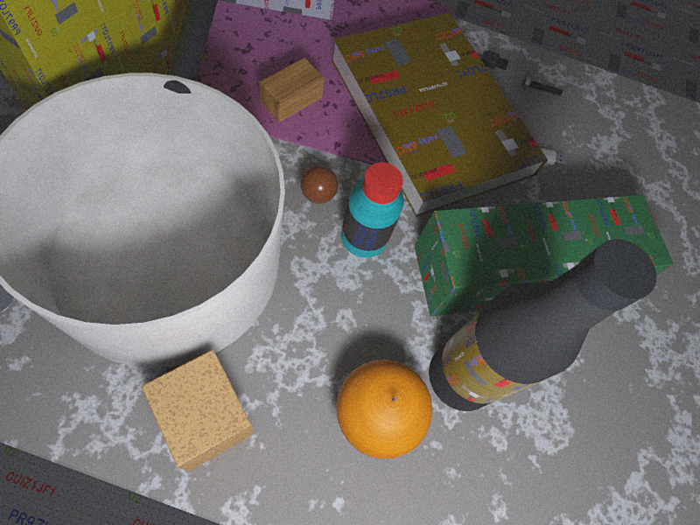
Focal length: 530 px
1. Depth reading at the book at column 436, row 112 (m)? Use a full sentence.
Along the camera's viewing axis, the book at column 436, row 112 is 0.525 metres out.
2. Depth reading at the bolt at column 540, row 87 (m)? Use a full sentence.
Along the camera's viewing axis, the bolt at column 540, row 87 is 0.588 metres out.
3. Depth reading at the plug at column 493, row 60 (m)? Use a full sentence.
Along the camera's viewing axis, the plug at column 493, row 60 is 0.595 metres out.
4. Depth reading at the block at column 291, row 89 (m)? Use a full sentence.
Along the camera's viewing axis, the block at column 291, row 89 is 0.511 metres out.
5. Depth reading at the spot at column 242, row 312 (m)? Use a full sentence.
Along the camera's viewing axis, the spot at column 242, row 312 is 0.393 metres out.
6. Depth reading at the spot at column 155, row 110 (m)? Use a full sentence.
Along the camera's viewing axis, the spot at column 155, row 110 is 0.427 metres out.
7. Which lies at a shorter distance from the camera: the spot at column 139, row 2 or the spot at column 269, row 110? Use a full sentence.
Between the spot at column 139, row 2 and the spot at column 269, row 110, the one that comes first in depth is the spot at column 139, row 2.
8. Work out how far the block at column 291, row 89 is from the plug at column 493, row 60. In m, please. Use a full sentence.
As the crow flies, the block at column 291, row 89 to the plug at column 493, row 60 is 0.243 metres.
